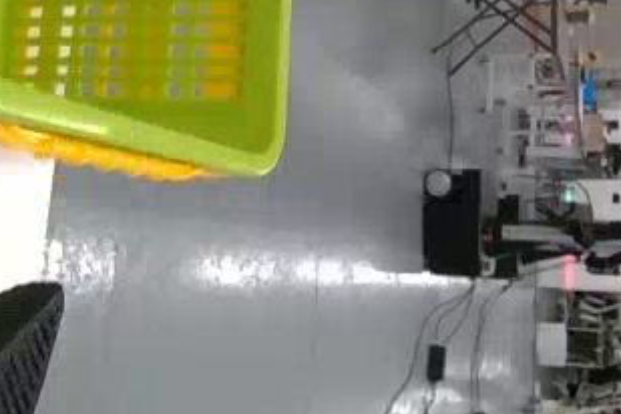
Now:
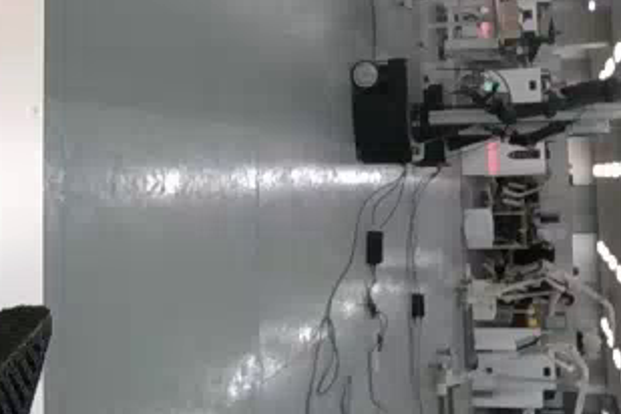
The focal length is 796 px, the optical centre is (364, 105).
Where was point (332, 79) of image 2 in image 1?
[404, 186]
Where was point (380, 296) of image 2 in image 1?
[439, 413]
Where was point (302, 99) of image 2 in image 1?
[371, 206]
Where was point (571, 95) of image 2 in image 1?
out of view
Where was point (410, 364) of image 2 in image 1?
out of view
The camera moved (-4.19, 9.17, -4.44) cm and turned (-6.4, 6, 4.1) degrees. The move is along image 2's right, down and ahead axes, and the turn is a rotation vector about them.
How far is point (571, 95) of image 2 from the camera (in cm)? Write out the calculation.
Match in image 1: out of view, so can't triangulate
Depth by eye ≈ 437.0 cm
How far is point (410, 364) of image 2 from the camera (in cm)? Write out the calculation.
Match in image 1: out of view, so can't triangulate
Depth by eye ≈ 582.5 cm
